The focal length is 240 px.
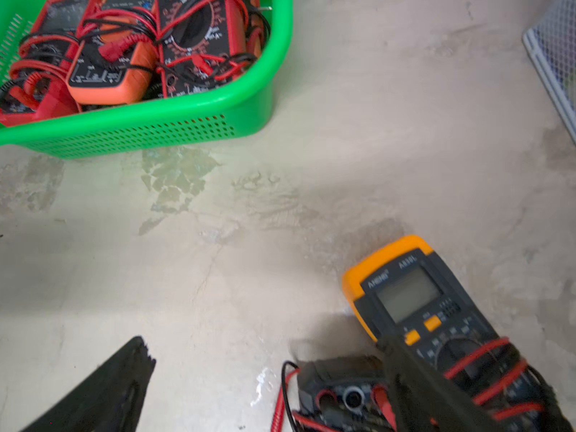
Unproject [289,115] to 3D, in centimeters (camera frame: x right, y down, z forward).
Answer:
(0.0, -10.7, 27.9)

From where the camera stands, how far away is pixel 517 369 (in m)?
0.151

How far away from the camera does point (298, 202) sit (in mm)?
249

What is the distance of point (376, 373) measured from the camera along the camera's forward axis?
16.3 centimetres

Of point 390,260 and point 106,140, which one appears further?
point 106,140

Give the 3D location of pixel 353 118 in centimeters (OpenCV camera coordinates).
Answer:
(6.8, -9.7, 26.7)

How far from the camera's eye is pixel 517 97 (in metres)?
0.249

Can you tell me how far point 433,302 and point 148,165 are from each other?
318 mm

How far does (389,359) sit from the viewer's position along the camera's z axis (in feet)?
0.312

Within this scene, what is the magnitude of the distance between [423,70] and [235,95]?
8.35 inches

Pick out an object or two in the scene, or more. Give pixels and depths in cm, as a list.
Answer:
- orange multimeter (406, 296): 17.9 cm

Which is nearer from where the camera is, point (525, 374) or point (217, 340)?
point (525, 374)

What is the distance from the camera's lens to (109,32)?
0.234 metres

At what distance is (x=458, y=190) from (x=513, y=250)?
5.8 centimetres

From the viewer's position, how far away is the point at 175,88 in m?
0.223

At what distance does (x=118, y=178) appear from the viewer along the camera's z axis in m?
0.291

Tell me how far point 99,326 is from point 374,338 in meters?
0.270

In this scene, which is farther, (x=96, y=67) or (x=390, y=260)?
(x=96, y=67)
